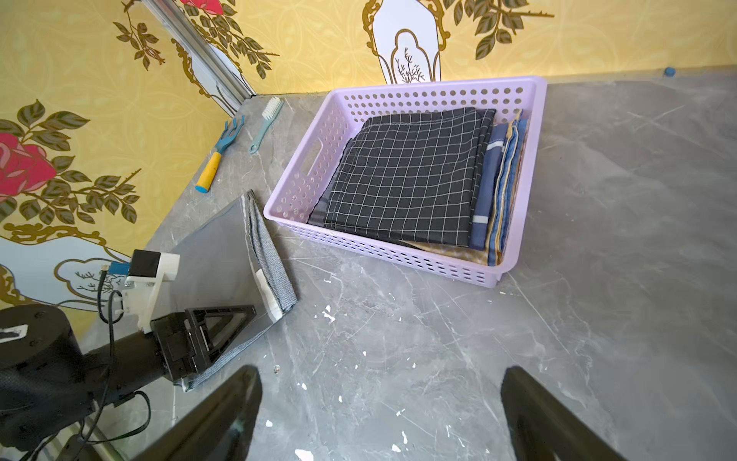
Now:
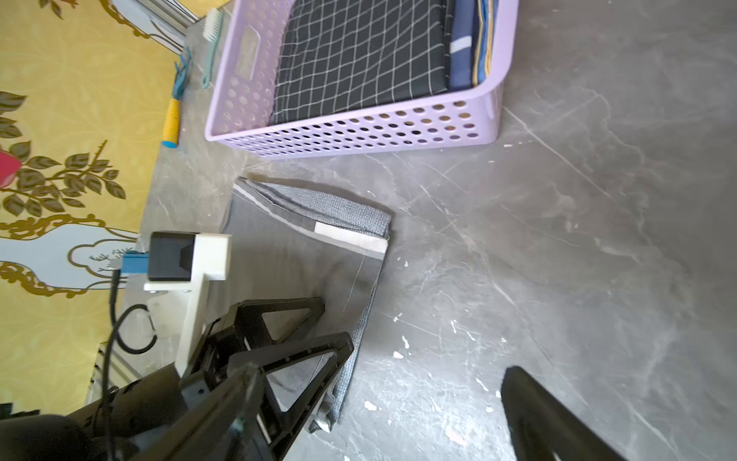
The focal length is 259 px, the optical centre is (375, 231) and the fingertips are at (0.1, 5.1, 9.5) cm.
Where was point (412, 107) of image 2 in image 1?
[447, 260]
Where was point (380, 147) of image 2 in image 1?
[407, 264]
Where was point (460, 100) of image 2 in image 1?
[482, 269]
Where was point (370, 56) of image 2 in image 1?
[413, 199]
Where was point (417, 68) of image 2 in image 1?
[449, 225]
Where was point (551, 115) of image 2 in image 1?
[533, 281]
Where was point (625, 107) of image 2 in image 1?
[580, 292]
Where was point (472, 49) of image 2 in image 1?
[487, 225]
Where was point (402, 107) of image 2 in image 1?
[440, 257]
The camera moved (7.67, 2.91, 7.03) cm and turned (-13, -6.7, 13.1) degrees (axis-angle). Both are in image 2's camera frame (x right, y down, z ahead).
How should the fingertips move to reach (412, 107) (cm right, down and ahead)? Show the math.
In image 1: (447, 260)
Lens distortion: small, but non-square pixels can throw off triangulation
Depth ≈ 18.4 cm
Right of the camera ≈ 2.6 cm
Down from the camera ≈ -8.2 cm
Offset = (right, down, depth) − fingertips = (2.6, -8.2, 18.4) − (0.1, 5.1, 9.5) = (2.5, -13.3, 8.9) cm
If I closed now, would that point be between the fingertips? no
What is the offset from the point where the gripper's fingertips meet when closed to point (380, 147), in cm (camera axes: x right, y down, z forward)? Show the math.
In image 1: (407, 264)
Lens distortion: small
With the camera's turn undone = (407, 264) rotated by (13, 6.7, -13.1) degrees = (438, 194)
Shift in x = 438 − 380 = 58 px
Pixels from centre = 438 − 375 = 63 px
Depth = (focal length × move right − pixels from centre × move ahead) / shift = (259 × 7.67 − 63 × 7.03) / 58 = (1986.53 − 442.89) / 58 = 1543.64 / 58 = 26.6 cm
Right of the camera ≈ 0.5 cm
Down from the camera ≈ -8.1 cm
Offset = (right, down, depth) − fingertips = (0.5, -8.1, 26.6) − (0.1, 5.1, 9.5) = (0.4, -13.2, 17.1) cm
If I closed now, would that point be between the fingertips? no
